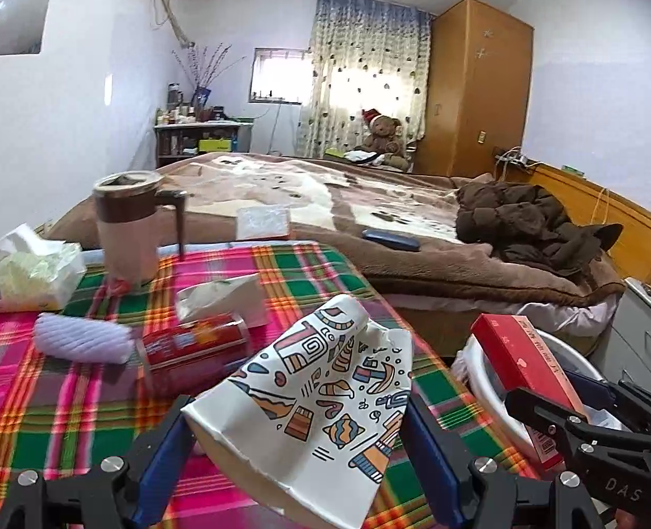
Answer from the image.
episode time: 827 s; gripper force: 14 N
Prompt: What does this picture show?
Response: A gripper is holding a white paper item with orange and blue drawings over a plaid-covered table in a bedroom.

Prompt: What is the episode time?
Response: The episode time is 827 s.

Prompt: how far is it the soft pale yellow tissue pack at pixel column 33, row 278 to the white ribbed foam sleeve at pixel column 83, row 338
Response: ~13.4 centimetres

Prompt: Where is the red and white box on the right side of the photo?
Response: In the white bin

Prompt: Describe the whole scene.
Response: A two-jawed gripper holds a printed paper item above a table with a colourful plaid cloth, where a mug, a red can and some tissues also sit. Behind the table is a bed with brown blankets and a dark bundle of fabric on it. At the back of the room are a teddy bear, a patterned curtain, a small window and a wooden wardrobe.

